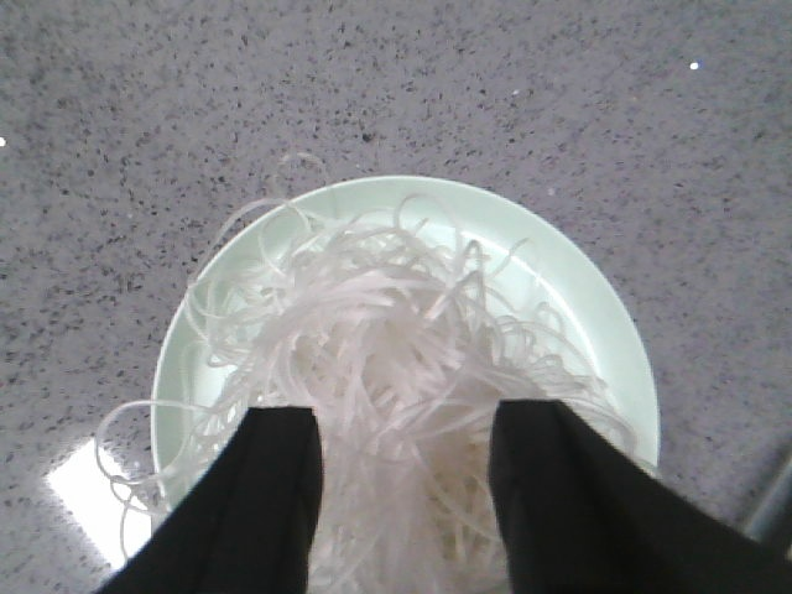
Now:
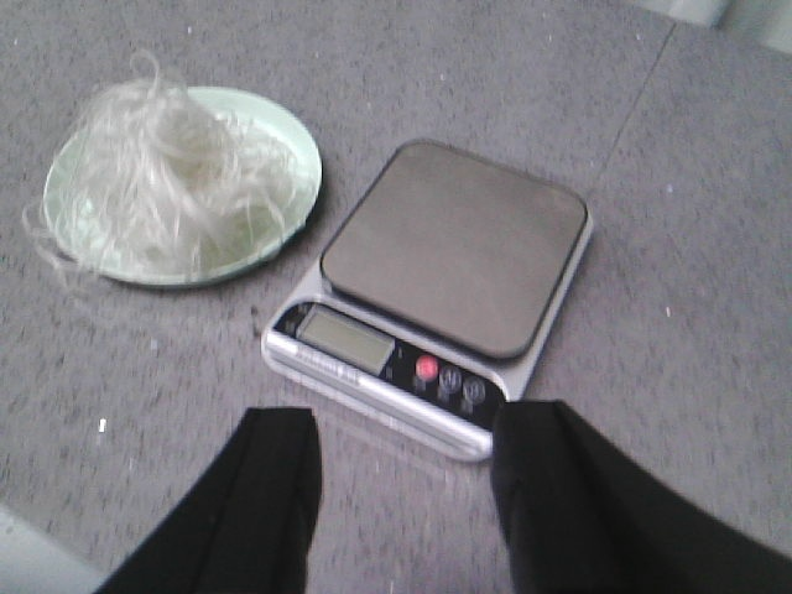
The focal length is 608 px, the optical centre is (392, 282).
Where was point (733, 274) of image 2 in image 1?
out of view
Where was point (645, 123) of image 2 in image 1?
out of view
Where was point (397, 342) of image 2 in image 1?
out of view
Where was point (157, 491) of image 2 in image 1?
out of view
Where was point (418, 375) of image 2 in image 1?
out of view
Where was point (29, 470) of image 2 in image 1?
out of view
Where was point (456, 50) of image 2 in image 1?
out of view
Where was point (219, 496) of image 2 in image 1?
on the gripper
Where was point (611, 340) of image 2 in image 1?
out of view
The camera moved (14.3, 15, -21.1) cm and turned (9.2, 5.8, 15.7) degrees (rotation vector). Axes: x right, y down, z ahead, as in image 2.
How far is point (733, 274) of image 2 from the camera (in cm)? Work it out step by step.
In image 1: out of view, so can't triangulate
Estimated depth ≈ 41.9 cm
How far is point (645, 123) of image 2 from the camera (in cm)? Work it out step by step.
In image 1: out of view, so can't triangulate
Estimated depth ≈ 50.5 cm
